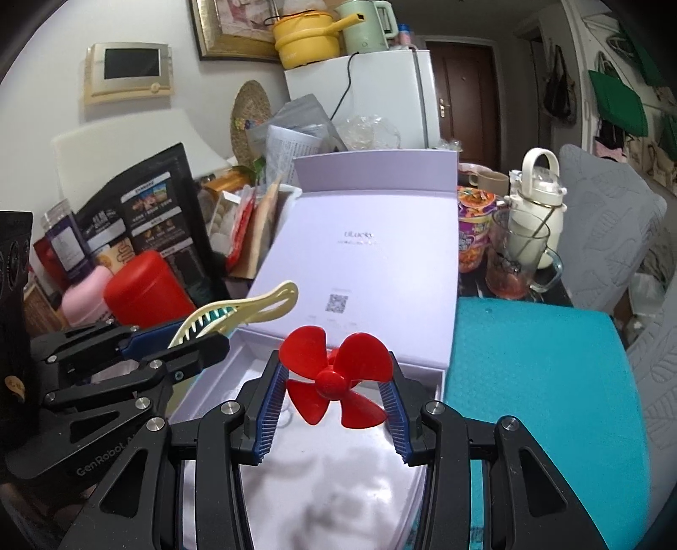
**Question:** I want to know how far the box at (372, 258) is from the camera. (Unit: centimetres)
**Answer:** 26.8 cm.

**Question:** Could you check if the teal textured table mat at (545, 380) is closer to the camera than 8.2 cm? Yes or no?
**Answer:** No.

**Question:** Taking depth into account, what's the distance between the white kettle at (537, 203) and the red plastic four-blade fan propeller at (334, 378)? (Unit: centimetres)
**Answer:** 38.6 cm.

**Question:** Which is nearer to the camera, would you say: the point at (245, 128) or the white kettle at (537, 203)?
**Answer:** The white kettle at (537, 203).

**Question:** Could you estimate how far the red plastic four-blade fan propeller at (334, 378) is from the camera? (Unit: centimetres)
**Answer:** 9.7 cm.

